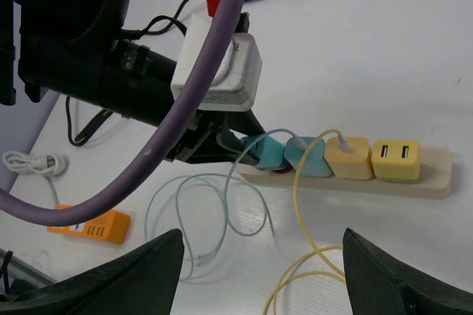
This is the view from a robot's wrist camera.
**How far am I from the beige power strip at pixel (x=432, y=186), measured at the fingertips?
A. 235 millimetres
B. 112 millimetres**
A. 235 millimetres

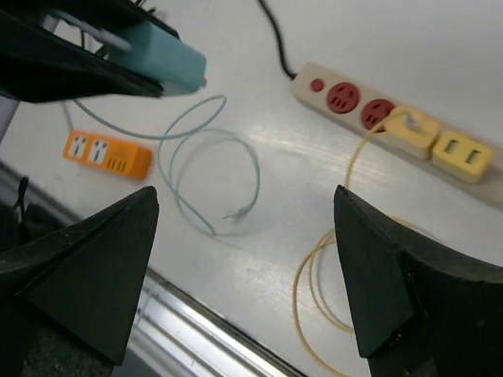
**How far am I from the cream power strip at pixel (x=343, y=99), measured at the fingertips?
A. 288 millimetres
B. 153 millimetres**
A. 288 millimetres

